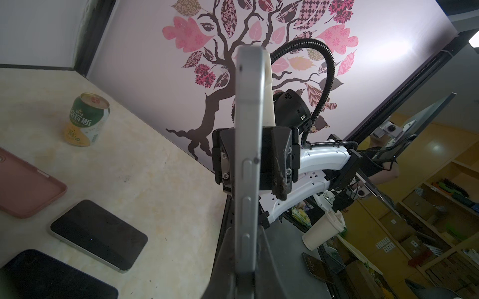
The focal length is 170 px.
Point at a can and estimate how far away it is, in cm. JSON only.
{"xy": [90, 108], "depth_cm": 37.6}
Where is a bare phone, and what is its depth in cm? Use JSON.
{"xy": [318, 268], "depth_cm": 69.3}
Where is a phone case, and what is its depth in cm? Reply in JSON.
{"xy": [42, 187], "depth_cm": 30.7}
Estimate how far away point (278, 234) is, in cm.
70.9
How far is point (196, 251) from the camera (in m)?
0.416
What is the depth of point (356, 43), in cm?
62.3
